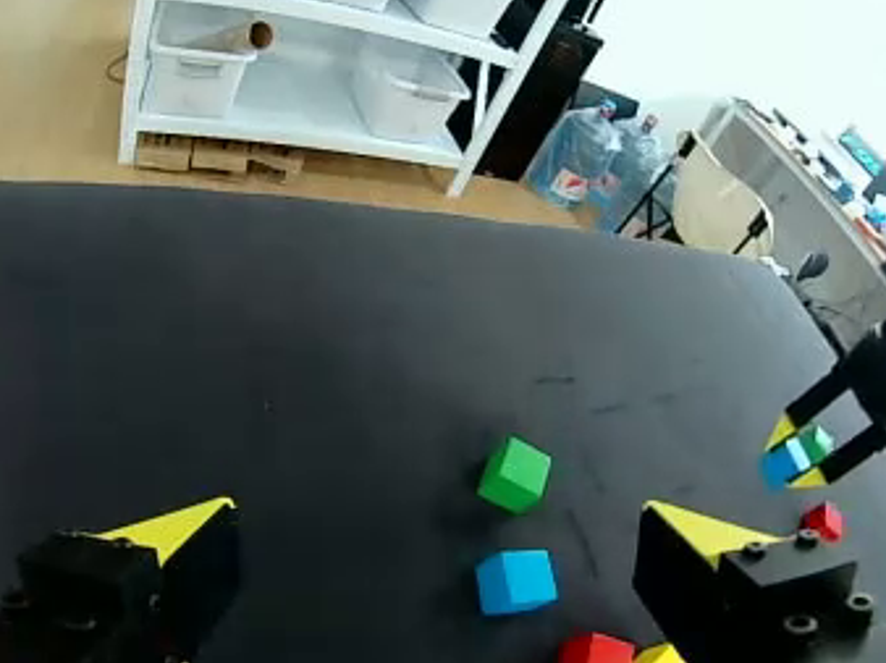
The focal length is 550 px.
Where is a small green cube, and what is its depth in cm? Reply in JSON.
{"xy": [512, 480], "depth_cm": 30.1}
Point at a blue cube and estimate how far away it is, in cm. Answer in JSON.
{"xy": [512, 583], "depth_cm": 25.5}
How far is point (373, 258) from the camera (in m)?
0.422
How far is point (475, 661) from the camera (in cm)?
24.5
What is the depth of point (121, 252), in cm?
32.1
